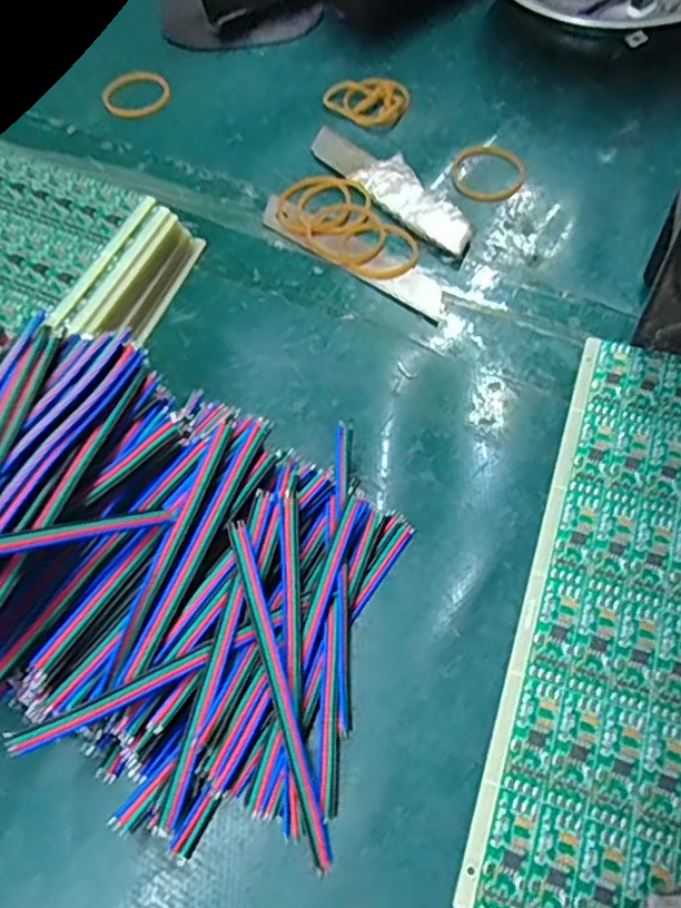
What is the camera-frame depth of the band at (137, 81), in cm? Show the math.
Opposite edges: (101, 95), (171, 95)
Actual size across the line of sight: about 3.5 cm
Size in pixels = 171 - 101 = 70 px
Focal length: about 720 px
Depth = focal length * actual size / size in pixels = 720 * 3.5 / 70 = 36.0 cm
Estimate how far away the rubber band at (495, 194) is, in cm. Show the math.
Opposite edges: (449, 172), (526, 172)
Actual size across the line of sight: about 3.4 cm
Size in pixels = 526 - 449 = 77 px
Depth = focal length * actual size / size in pixels = 720 * 3.4 / 77 = 31.8 cm
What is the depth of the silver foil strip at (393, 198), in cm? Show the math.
Opposite edges: (320, 129), (469, 245)
Actual size across the line of sight: about 8.3 cm
Size in pixels = sqrt((469 - 320)^2 + (245 - 129)^2) = 189 px
Depth = focal length * actual size / size in pixels = 720 * 8.3 / 189 = 31.6 cm
